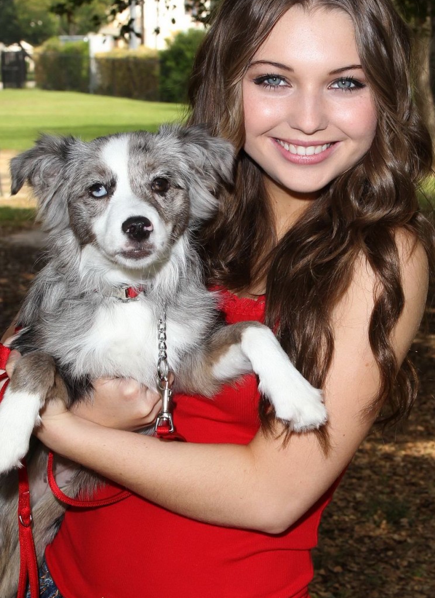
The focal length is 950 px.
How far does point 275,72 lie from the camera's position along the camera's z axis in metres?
2.42

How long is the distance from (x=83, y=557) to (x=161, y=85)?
46330mm

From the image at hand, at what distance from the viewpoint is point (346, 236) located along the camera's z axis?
7.67ft

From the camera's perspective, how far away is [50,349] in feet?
9.89

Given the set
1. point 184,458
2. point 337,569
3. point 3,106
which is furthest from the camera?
point 3,106

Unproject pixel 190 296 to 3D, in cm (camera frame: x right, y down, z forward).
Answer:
(-9, -1, 320)

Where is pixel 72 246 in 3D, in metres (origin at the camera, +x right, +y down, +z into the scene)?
(-0.49, -0.17, 3.22)

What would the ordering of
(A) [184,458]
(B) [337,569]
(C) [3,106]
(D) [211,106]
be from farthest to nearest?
(C) [3,106] → (B) [337,569] → (D) [211,106] → (A) [184,458]

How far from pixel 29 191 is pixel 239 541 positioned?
160 cm

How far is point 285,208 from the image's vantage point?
9.17ft

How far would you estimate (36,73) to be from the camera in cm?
6204

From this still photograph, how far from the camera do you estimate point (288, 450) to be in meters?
2.13

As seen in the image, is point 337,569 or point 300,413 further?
point 337,569

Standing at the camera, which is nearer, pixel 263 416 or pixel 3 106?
pixel 263 416

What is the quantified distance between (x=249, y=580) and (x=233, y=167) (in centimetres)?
128

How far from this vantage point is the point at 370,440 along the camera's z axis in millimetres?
7424

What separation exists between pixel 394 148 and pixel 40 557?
1.71 metres

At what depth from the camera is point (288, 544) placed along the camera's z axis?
2215 mm

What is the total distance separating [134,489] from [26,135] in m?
26.1

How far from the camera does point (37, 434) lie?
2.52 m

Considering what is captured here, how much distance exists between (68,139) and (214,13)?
691mm

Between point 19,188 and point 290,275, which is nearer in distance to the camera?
point 290,275

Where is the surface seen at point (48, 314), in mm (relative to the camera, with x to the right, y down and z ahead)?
(-560, 52, 3173)
